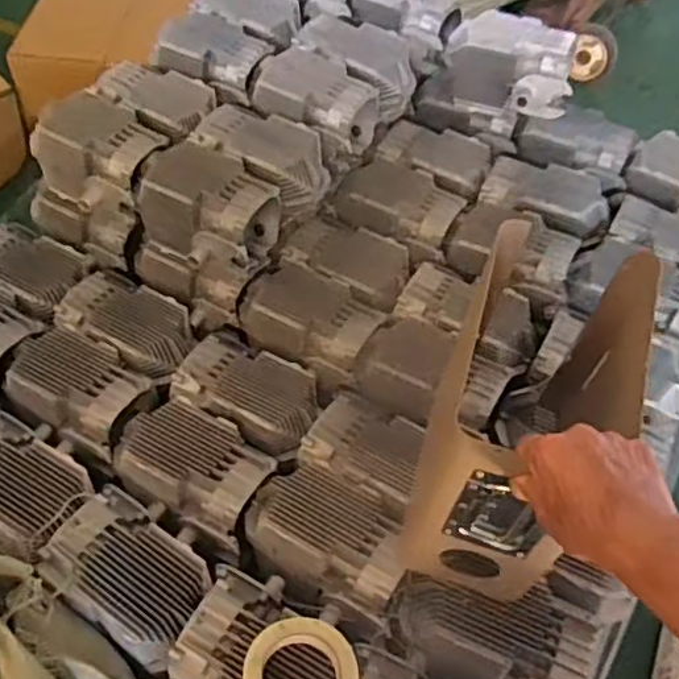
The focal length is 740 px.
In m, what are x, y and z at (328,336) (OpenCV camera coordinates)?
(-0.017, -0.002, 1.061)

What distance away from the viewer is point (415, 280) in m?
1.155

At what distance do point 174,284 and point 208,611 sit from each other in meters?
0.546

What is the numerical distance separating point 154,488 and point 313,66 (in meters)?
0.747

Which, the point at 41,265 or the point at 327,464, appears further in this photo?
the point at 41,265

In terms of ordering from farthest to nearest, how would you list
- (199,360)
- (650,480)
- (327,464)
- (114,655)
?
(199,360), (327,464), (114,655), (650,480)

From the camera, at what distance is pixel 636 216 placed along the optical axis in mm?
1251

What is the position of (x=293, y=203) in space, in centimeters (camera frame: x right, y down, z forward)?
(-7.2, -20.1, 112.8)

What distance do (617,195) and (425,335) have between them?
1.492ft

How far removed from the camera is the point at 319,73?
1246mm

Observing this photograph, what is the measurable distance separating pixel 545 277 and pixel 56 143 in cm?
76.7

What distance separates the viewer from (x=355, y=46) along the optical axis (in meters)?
1.281

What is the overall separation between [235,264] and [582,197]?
60.8 centimetres

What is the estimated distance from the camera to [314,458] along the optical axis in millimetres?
935

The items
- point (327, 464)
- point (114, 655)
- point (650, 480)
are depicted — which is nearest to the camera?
point (650, 480)

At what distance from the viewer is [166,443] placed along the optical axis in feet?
3.037

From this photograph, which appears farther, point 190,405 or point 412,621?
point 190,405

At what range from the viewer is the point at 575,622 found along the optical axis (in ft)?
2.682

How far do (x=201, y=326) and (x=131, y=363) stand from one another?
152 millimetres

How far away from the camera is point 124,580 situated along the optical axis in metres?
0.802

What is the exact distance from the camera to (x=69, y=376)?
0.974m

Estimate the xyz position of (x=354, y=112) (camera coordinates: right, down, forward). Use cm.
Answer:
(1.9, -35.4, 121.0)
